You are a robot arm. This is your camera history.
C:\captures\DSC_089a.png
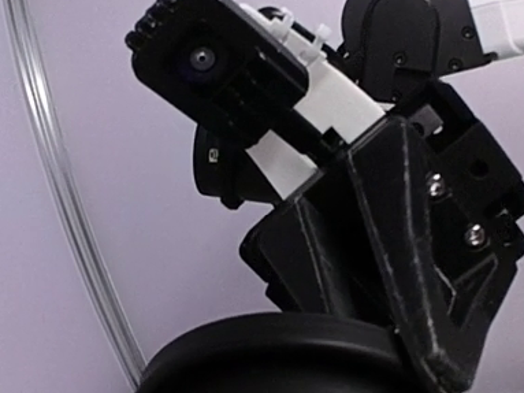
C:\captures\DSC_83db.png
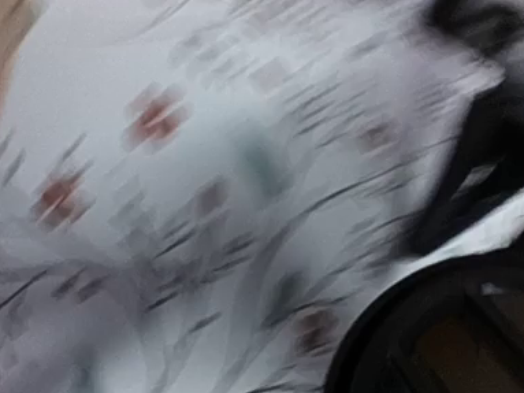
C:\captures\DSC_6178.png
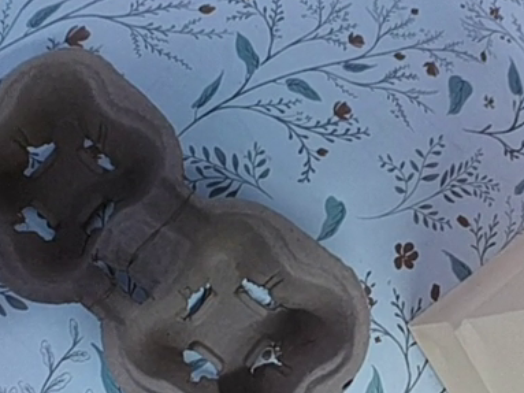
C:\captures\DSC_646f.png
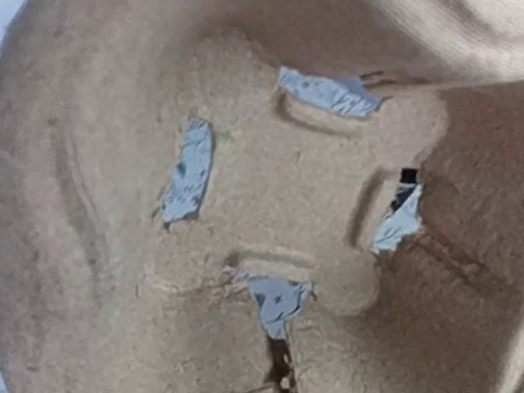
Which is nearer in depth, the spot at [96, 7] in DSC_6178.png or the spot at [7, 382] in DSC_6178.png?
The spot at [7, 382] in DSC_6178.png
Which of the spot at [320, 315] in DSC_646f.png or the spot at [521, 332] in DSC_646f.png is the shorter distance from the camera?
The spot at [521, 332] in DSC_646f.png
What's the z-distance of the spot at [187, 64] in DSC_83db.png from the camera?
Approximately 147 mm
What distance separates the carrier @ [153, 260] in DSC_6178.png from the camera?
Approximately 192 mm
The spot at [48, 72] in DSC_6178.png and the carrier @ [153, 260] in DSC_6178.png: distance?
Approximately 103 mm
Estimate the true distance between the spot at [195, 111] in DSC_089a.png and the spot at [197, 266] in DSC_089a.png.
Approximately 544 mm
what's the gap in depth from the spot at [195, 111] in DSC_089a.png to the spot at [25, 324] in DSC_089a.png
Approximately 467 mm
